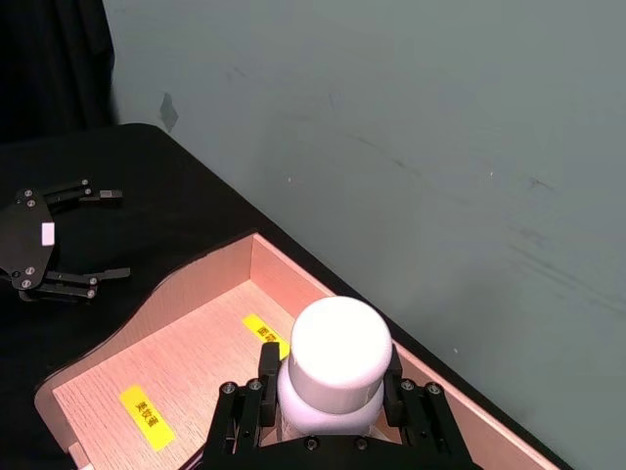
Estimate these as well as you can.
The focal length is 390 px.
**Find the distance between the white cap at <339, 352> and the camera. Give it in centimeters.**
12.1

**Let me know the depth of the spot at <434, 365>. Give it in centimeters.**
42.6

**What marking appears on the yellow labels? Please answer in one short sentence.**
The yellow labels bear dark printed characters.

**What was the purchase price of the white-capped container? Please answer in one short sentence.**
The purchase price cannot be determined from the photo.

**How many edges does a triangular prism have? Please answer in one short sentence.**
A triangular prism has nine edges.

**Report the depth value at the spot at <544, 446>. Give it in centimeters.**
36.7

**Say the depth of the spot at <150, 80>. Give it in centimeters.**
72.0

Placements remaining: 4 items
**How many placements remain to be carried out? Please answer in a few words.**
4 items.

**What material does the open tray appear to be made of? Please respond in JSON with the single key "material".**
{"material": "wood"}

